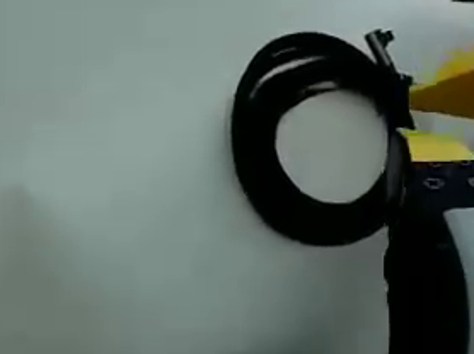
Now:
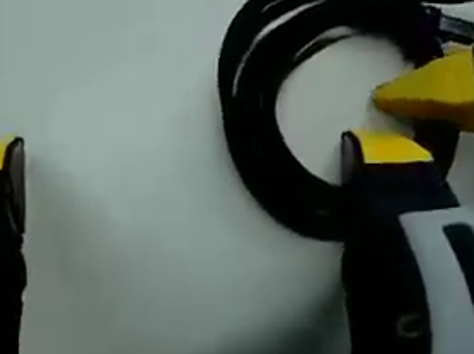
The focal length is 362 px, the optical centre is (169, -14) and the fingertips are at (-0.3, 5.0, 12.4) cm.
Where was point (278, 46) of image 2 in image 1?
[284, 87]
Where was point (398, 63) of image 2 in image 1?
[373, 117]
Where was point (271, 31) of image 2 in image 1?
[279, 73]
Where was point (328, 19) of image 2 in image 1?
[325, 72]
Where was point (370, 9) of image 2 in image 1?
[359, 70]
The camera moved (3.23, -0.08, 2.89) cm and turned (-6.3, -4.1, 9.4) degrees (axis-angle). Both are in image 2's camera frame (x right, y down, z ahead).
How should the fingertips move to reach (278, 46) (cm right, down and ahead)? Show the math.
Match in image 1: (284, 87)
Lens distortion: too large to triangulate
Depth: about 13.9 cm
Right of the camera: about 4.4 cm
Down from the camera: about 2.4 cm
Offset = (right, down, depth) - fingertips = (4.4, 2.4, 13.9) - (-0.3, 5.0, 12.4) = (4.7, -2.6, 1.5) cm
Between the fingers? no
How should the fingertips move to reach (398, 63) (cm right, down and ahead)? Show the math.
Match in image 1: (373, 117)
Lens distortion: too large to triangulate
Depth: about 13.3 cm
Right of the camera: about 10.0 cm
Down from the camera: about 3.4 cm
Offset = (right, down, depth) - fingertips = (10.0, 3.4, 13.3) - (-0.3, 5.0, 12.4) = (10.3, -1.6, 0.9) cm
Between the fingers? no
